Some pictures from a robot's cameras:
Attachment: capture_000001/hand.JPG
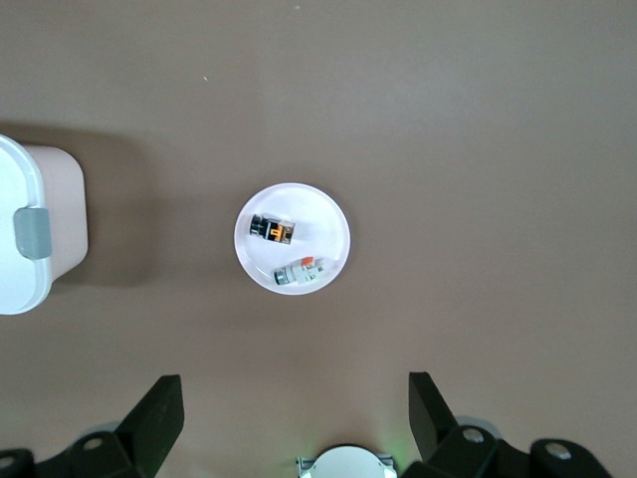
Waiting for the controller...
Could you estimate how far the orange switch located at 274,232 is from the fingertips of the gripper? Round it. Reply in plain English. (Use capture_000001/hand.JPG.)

The orange switch located at 274,232 is located 44 cm from the end effector's fingertips.

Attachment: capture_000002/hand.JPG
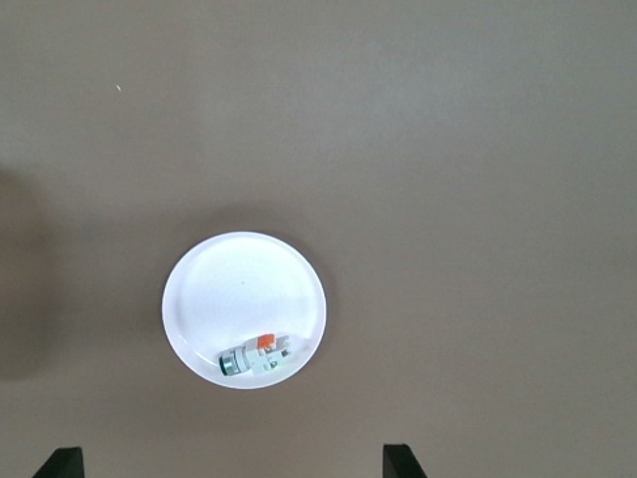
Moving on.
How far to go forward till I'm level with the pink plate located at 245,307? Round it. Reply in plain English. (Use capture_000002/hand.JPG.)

Along the tool axis, the pink plate located at 245,307 sits beyond the tool tip by 41 cm.

